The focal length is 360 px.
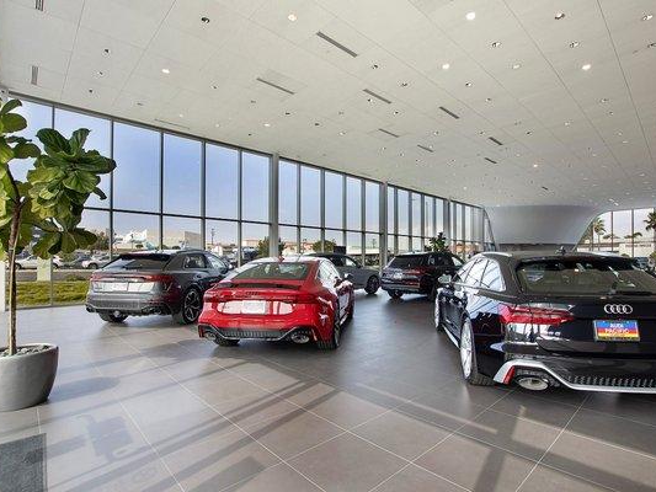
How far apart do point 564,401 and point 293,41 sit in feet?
21.5

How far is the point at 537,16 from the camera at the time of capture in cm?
574

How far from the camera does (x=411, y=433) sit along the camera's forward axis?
2.56 metres

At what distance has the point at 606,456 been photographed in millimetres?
2228

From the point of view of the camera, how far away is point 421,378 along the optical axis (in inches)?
145

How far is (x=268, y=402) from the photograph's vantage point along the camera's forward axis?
10.1ft

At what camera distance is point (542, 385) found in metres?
2.69

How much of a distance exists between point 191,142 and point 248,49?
19.3ft

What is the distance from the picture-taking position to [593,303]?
8.61 ft

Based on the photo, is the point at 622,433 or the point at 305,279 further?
the point at 305,279

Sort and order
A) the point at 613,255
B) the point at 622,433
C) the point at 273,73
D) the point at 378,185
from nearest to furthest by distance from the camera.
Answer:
the point at 622,433 → the point at 613,255 → the point at 273,73 → the point at 378,185

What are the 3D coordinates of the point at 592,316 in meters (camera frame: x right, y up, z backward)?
(1.90, -0.51, -2.60)

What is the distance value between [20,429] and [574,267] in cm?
447

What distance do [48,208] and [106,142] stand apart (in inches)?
327

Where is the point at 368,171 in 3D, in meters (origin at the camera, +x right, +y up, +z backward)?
(1.85, 3.38, -16.53)

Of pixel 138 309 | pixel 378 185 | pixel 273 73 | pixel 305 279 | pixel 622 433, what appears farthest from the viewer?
pixel 378 185

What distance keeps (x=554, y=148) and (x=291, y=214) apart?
9.88m

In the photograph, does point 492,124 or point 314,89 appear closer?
point 314,89

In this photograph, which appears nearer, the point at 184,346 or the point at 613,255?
the point at 613,255

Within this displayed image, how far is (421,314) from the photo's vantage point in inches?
301

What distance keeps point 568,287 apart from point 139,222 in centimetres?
1052

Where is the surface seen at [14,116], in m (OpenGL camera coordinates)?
(-2.38, 0.99, -2.80)

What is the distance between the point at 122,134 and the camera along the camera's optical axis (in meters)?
10.3
